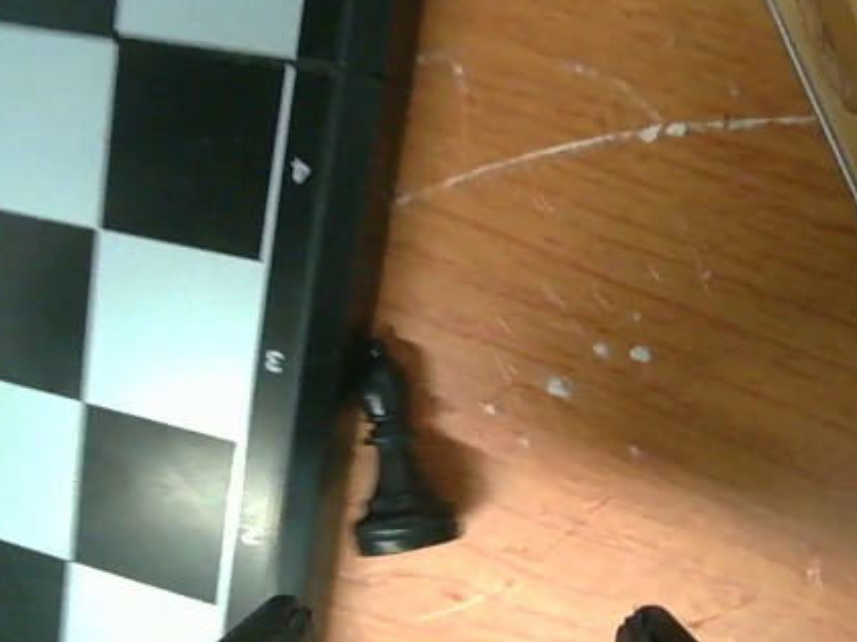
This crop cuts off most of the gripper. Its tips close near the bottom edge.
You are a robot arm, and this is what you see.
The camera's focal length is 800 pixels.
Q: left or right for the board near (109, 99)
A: Should be left.
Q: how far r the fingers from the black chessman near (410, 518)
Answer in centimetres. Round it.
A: The gap is 5 centimetres.
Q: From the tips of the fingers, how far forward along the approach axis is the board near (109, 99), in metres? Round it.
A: Looks like 0.07 metres.
